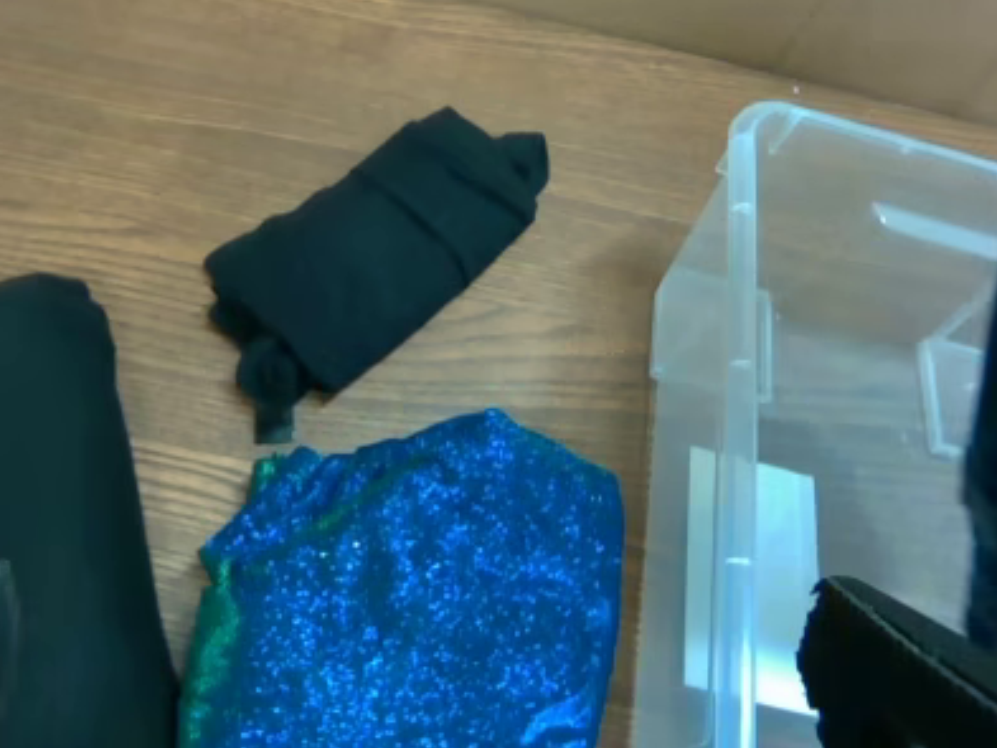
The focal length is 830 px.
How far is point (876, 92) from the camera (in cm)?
62.9
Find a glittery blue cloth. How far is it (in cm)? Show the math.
Position in the image: (407, 619)
Edges: (209, 589), (617, 589)
Size in the image = 617 − 209 = 408 px
Physical size ≈ 17.3 cm
Depth = focal length × physical size / size in the image = 830 × 17.3 / 408 = 35.2 cm
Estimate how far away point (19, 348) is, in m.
0.36
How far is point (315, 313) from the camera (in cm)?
41.5
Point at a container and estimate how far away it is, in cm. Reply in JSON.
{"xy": [828, 285], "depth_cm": 47.4}
